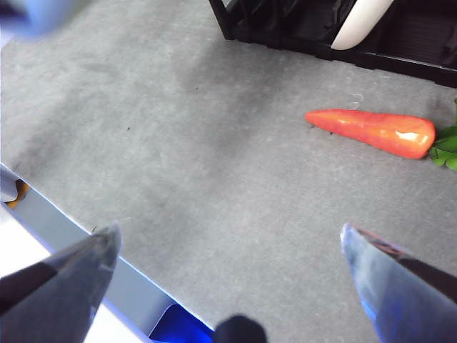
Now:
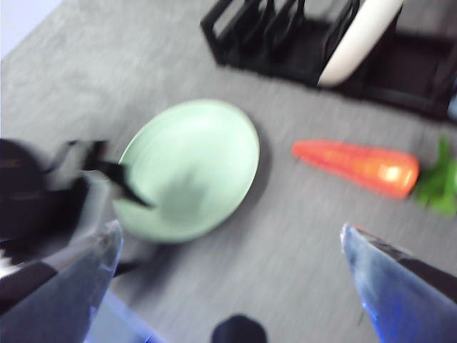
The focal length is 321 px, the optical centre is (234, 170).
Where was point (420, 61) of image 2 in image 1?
[434, 26]
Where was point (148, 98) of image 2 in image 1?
[156, 74]
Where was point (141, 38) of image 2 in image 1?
[147, 15]
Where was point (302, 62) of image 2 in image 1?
[312, 31]
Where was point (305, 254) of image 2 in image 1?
[320, 220]
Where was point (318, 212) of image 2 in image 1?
[332, 179]
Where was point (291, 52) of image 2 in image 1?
[301, 22]
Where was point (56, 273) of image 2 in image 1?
on the gripper
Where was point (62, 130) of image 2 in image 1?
[71, 108]
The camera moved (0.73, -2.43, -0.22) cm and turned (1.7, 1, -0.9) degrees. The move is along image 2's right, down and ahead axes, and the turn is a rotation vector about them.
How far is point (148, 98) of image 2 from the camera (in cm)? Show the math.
Same point in image 1: (156, 74)
Lens distortion: small
With the camera's turn undone = (156, 74) rotated by (-1.7, -1, 0.9) degrees = (152, 83)
Shift in y = 83 - 98 = -15 px
Pixels from centre = 83 - 170 = -87 px
Depth = (focal length · move down - pixels from centre · move ahead) / shift = (321 · (-2.43) - (-87) · (-0.22)) / (-15) = (-780.03 - 19.14) / (-15) = -799.17 / (-15) = 53.3 cm
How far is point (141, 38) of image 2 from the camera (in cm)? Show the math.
Same point in image 1: (147, 15)
Lens distortion: small
With the camera's turn undone = (147, 15) rotated by (-1.7, -1, 0.9) degrees = (145, 25)
Shift in y = 25 - 38 = -13 px
Pixels from centre = 25 - 170 = -145 px
Depth = (focal length · move down - pixels from centre · move ahead) / shift = (321 · (-2.43) - (-145) · (-0.22)) / (-13) = (-780.03 - 31.9) / (-13) = -811.93 / (-13) = 62.5 cm
